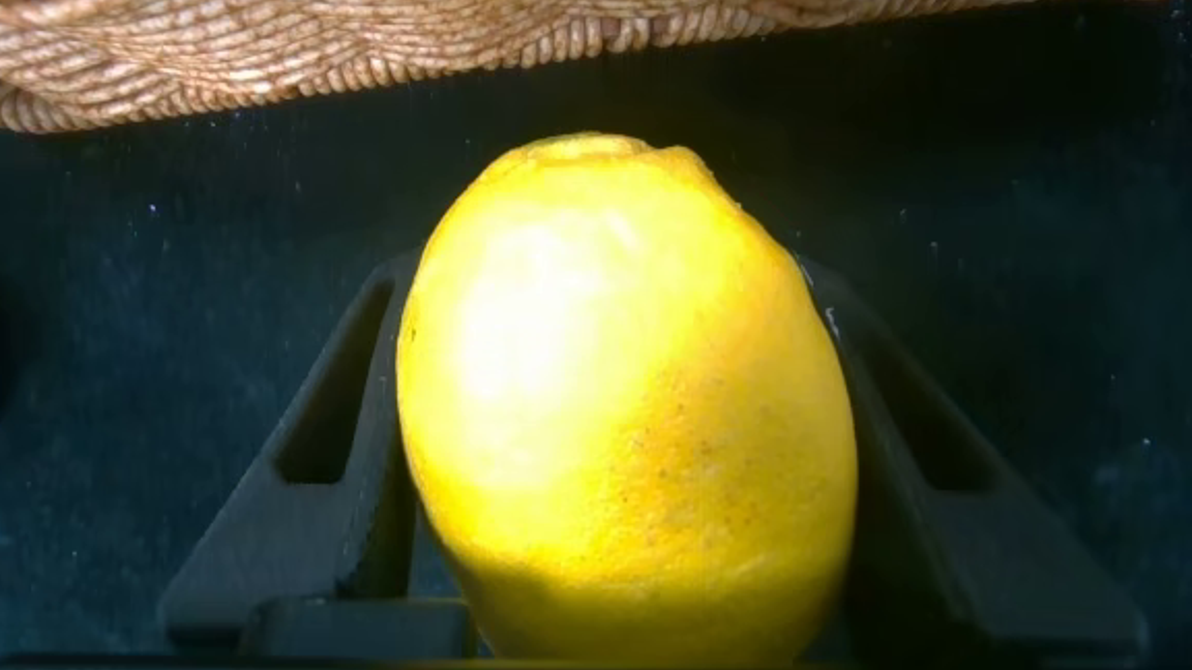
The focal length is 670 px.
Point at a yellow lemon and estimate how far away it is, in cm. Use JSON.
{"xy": [623, 389], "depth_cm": 7.6}
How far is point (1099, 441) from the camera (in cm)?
12.4
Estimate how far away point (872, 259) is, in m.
0.120
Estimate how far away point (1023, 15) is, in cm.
11.6
